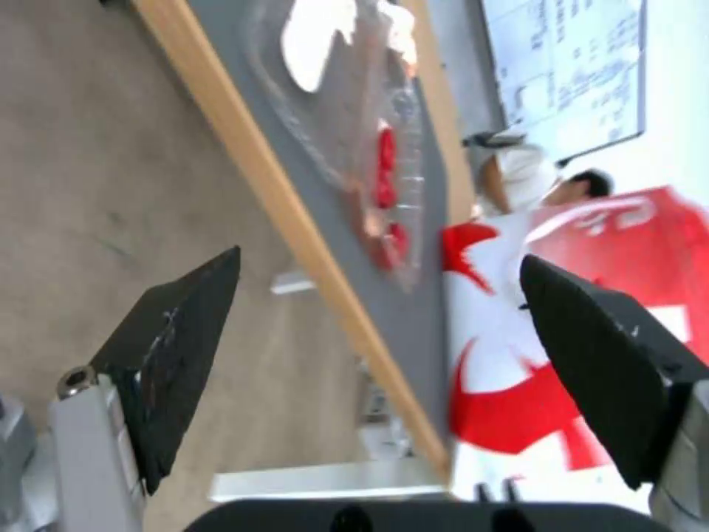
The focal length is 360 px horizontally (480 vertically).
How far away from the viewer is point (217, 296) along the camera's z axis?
0.105 metres

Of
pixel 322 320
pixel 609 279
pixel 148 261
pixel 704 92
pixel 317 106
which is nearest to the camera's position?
pixel 317 106

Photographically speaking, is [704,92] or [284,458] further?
[704,92]

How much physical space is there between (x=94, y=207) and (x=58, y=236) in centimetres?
8.9

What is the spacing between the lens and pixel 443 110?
734mm

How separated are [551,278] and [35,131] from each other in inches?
36.63

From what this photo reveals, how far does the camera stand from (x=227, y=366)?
3.365 feet

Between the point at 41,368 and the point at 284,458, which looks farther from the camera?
the point at 284,458

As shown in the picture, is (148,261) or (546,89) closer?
(148,261)

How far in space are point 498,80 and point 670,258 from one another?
9.481 feet

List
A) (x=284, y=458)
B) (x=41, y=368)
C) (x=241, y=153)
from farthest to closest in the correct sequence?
(x=284, y=458) > (x=41, y=368) > (x=241, y=153)

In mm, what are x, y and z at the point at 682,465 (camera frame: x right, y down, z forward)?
(62, 28, 67)

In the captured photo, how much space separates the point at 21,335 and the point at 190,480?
434mm

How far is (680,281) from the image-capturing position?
31.3 centimetres

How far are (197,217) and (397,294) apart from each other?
837 millimetres

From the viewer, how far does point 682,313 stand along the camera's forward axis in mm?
305

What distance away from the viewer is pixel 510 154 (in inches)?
82.93

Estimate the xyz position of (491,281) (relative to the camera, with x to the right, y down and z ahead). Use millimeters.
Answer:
(180, 15, 465)

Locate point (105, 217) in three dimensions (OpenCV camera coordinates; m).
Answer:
(-0.547, -0.080, 0.789)

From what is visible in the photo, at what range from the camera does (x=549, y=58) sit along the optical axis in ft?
8.870

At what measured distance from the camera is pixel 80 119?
0.784 m

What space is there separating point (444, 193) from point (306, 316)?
0.893 m

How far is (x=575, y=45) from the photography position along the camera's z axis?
2561mm
